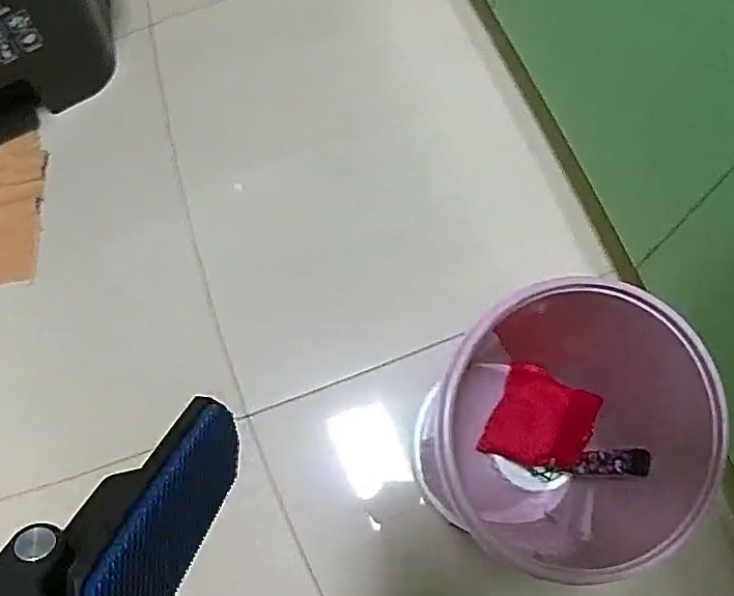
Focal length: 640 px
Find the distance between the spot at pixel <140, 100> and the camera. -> The distance between the lens and the spot at pixel <140, 100> is 82.8 cm.
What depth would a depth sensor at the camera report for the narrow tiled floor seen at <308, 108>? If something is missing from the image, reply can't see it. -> The narrow tiled floor seen at <308, 108> sits 80.9 cm from the camera.
